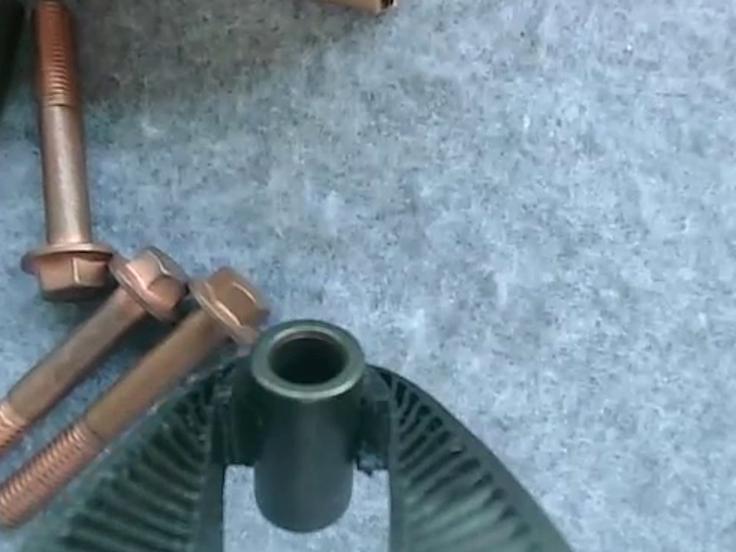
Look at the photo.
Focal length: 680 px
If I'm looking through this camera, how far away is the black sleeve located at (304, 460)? Roughly 11.2 centimetres from the viewpoint.
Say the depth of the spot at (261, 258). That's 16.3 centimetres.
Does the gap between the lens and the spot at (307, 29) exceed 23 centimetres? No.
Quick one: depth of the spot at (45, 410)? Looks like 15.2 centimetres.
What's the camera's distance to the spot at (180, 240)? Roughly 16.4 centimetres.
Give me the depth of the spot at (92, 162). 16.6 centimetres from the camera.
